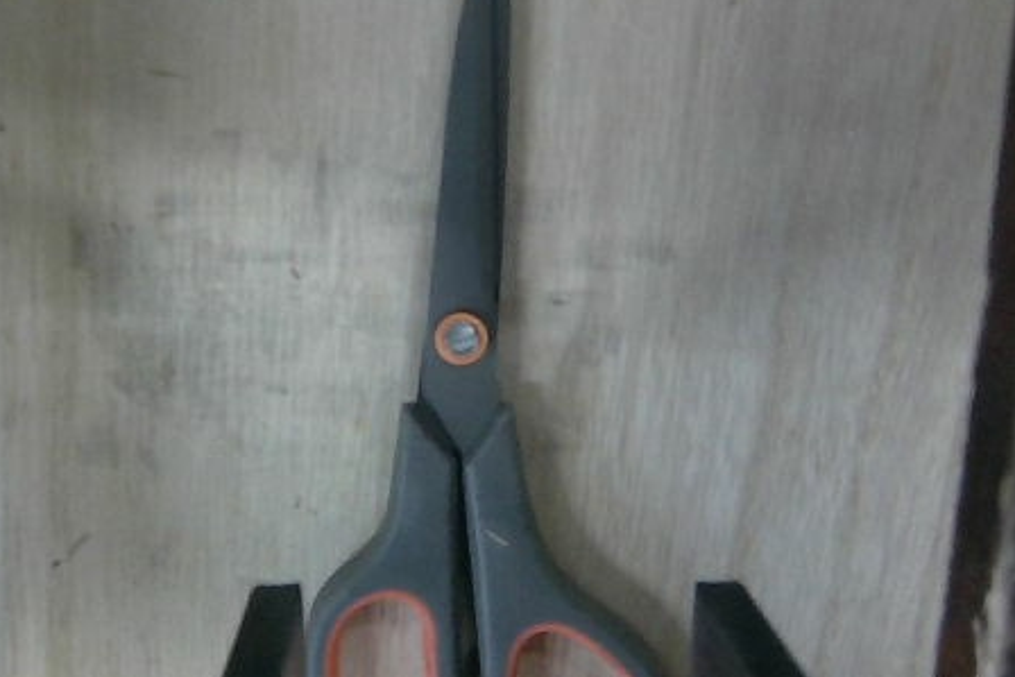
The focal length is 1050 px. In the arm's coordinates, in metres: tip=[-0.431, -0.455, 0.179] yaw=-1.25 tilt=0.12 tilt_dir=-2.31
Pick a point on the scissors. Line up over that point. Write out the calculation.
Scissors: at (456, 553)
Going straight down, the gripper lands at: (458, 488)
Gap right in the image ≈ -0.001 m
Gap up in the image ≈ -0.015 m
Image right, in the arm's axes = (cos(yaw), sin(yaw)) = (cos(-1.25), sin(-1.25)) = (0.315, -0.949)
Image up, in the arm's axes = (-sin(yaw), cos(yaw)) = (0.949, 0.315)
Move = gap right * image right + gap up * image up = -0.001 * (0.315, -0.949) + (-0.015) * (0.949, 0.315) = (-0.015, -0.004) m
New position = tip + move = (-0.431, -0.455) + (-0.015, -0.004) = (-0.446, -0.459) m
Length of the move = sqrt((-0.015)^2 + (-0.004)^2) = 0.016 m
Lined up before moving (within 0.02 m)? 0.016 < 0.02, so yes
